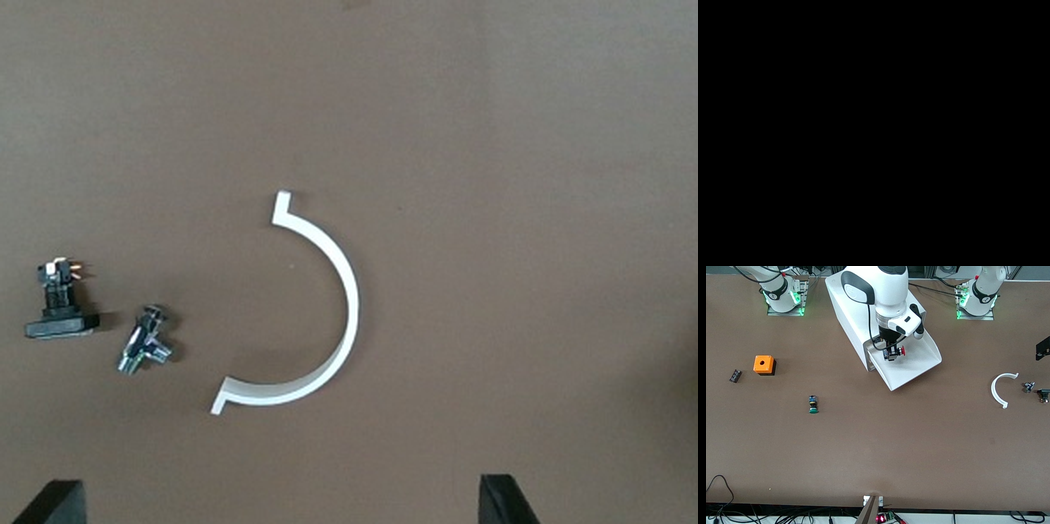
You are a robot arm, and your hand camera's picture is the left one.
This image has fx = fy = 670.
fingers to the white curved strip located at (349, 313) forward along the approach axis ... 38 centimetres.
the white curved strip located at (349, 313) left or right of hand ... Right.
